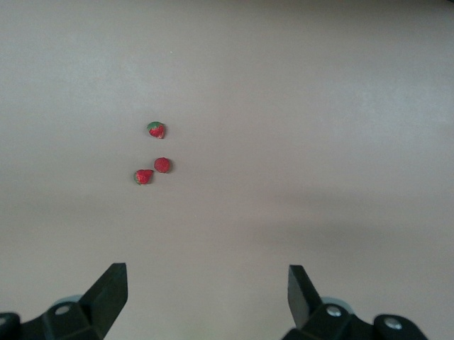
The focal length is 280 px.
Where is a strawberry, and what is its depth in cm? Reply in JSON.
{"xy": [157, 129], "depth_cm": 54.7}
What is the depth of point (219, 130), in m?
0.577
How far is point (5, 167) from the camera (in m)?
0.584
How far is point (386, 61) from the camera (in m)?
0.557
